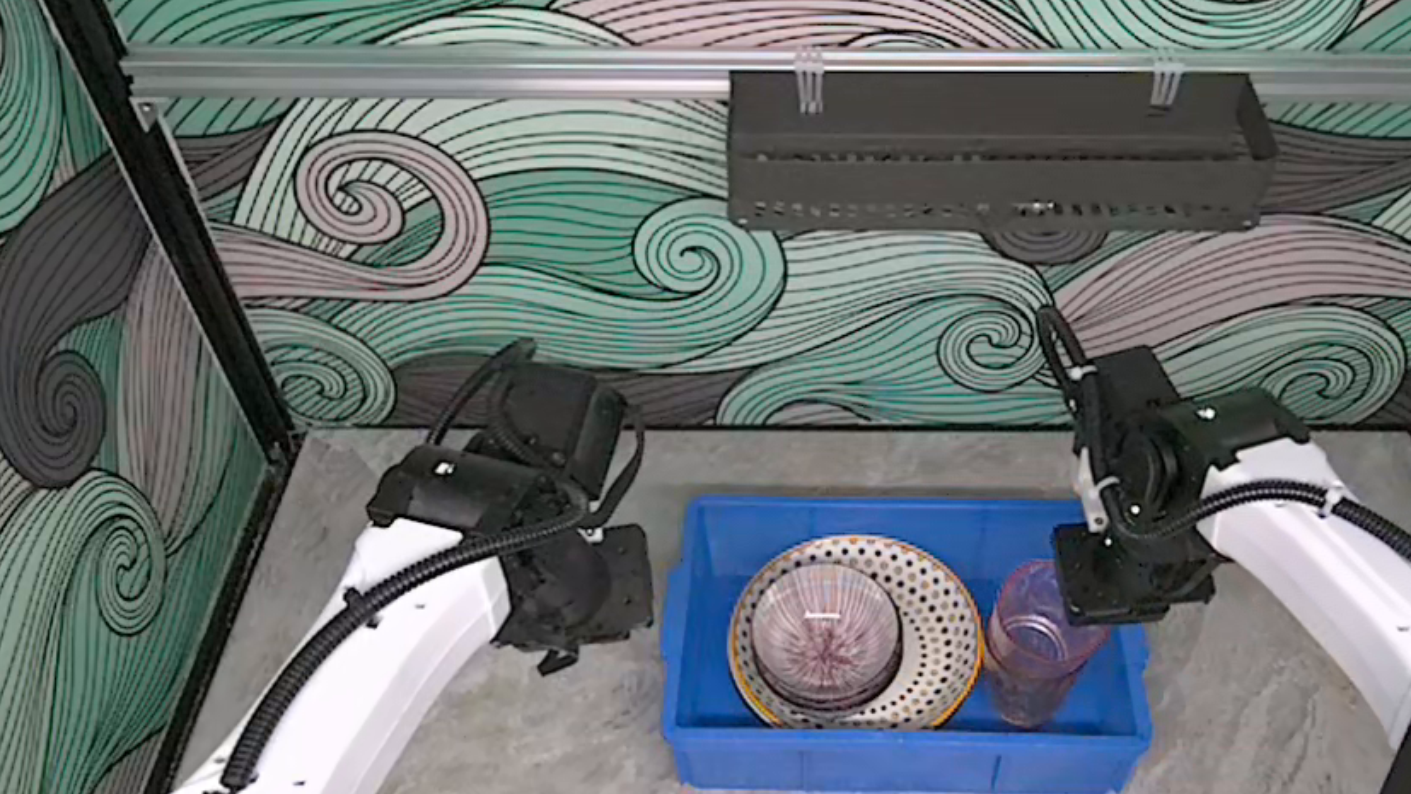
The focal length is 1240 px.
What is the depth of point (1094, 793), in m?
0.979
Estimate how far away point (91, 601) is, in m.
0.971
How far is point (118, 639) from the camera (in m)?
1.008
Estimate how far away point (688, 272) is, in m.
1.141
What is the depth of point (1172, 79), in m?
0.951
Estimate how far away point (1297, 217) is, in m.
1.070
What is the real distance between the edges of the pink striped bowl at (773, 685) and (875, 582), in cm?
11.3
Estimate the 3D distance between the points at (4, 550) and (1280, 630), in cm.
100.3
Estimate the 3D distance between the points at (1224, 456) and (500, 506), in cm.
37.3
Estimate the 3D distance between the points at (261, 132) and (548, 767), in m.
0.574
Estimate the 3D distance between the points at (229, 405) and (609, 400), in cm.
68.6
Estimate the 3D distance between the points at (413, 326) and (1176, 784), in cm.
80.1
